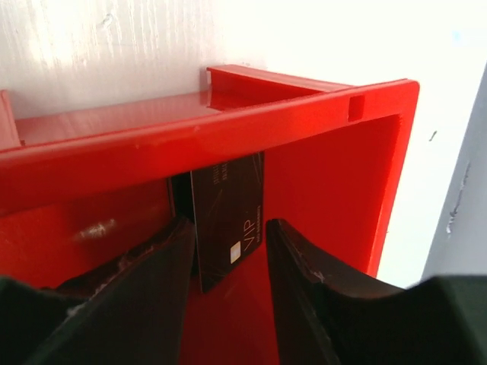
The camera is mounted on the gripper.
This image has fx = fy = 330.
So how far away from us is the black credit card seen at (227,194) in this picture, in mm? A rough figure will do.
158
